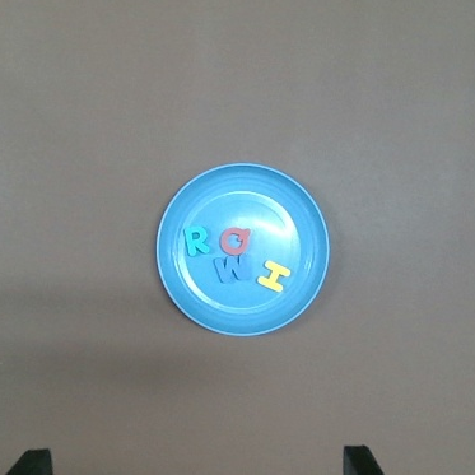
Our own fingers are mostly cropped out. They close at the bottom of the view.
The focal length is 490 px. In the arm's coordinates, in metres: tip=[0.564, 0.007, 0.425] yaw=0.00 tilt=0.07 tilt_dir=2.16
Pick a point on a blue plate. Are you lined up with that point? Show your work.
Blue plate: pixel (241, 307)
Spot straight below the gripper: (233, 304)
Offset right in the picture ≈ 0.010 m
Offset up in the picture ≈ -0.004 m
Picture right, in the arm's axes = (cos(yaw), sin(yaw)) = (cos(0.00), sin(0.00)) = (1.000, 0.000)
Picture up, in the arm's axes = (-sin(yaw), cos(yaw)) = (0.000, 1.000)
Move = offset right * picture right + offset up * picture up = 0.010 * (1.000, 0.000) + (-0.004) * (0.000, 1.000) = (0.010, -0.004) m
New position = tip + move = (0.564, 0.007) + (0.010, -0.004) = (0.574, 0.003) m
Length of the move = sqrt(0.010^2 + (-0.004)^2) = 0.011 m
Lined up (within 0.02 m)? 0.011 < 0.02, so yes
